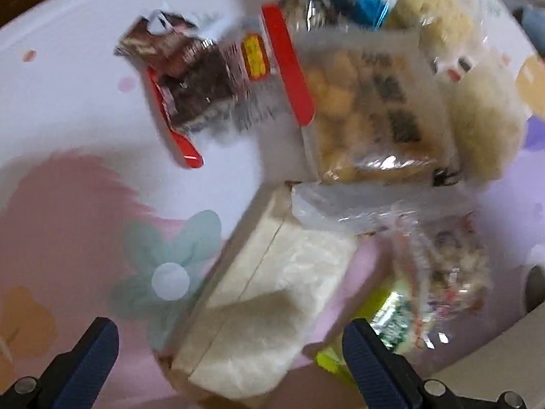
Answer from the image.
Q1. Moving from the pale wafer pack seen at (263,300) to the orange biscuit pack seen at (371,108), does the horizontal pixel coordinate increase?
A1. yes

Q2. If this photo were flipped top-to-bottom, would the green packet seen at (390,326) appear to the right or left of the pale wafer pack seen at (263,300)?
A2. right

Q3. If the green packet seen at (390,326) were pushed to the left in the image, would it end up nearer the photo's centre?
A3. yes

